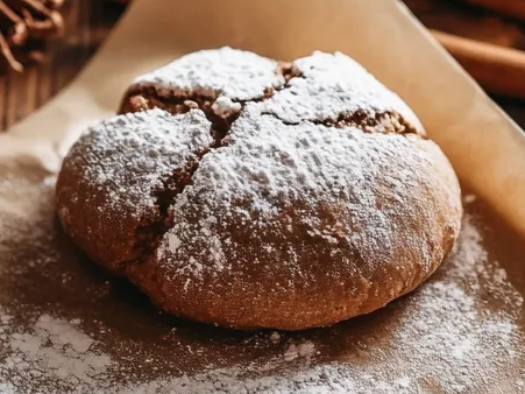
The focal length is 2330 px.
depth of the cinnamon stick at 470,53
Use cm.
approximately 40.5 cm

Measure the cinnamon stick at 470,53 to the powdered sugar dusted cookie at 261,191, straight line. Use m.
approximately 0.061 m

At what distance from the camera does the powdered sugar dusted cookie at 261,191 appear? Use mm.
approximately 362 mm

